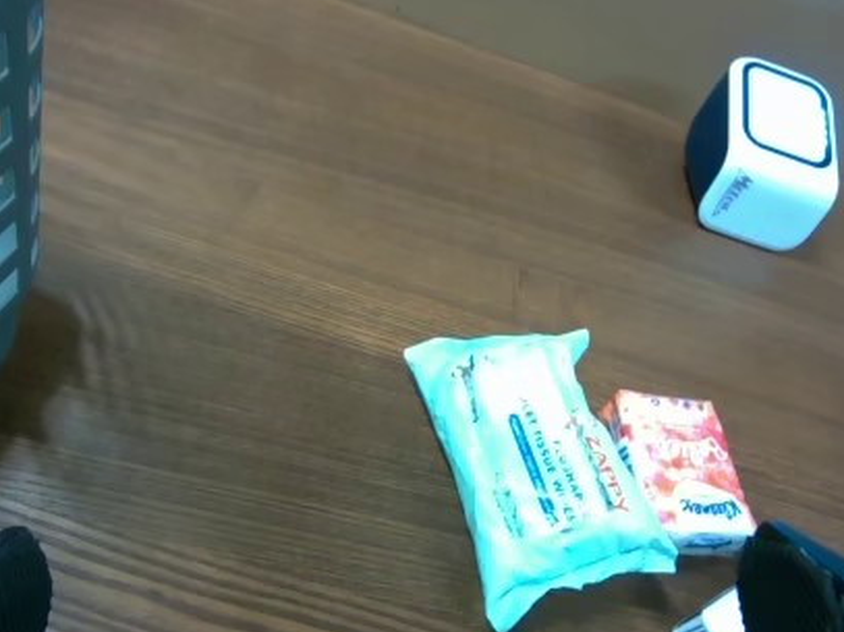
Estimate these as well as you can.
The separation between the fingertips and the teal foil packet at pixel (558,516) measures 0.181 m.
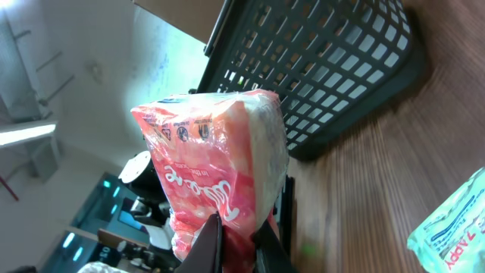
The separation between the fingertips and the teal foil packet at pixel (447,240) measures 0.188 m.
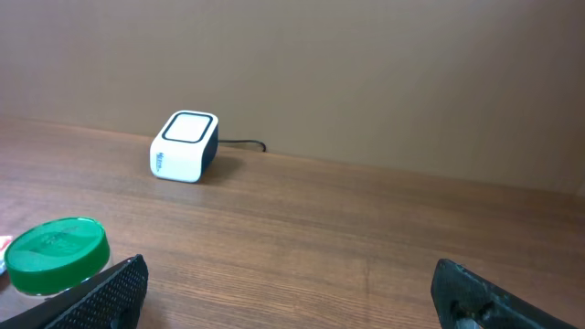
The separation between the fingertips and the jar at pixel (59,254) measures 0.219 m.
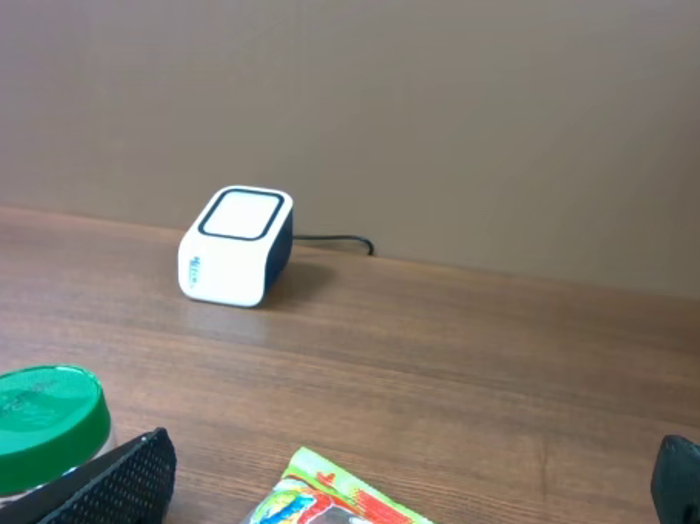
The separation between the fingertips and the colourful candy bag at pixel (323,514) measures 0.182 m.
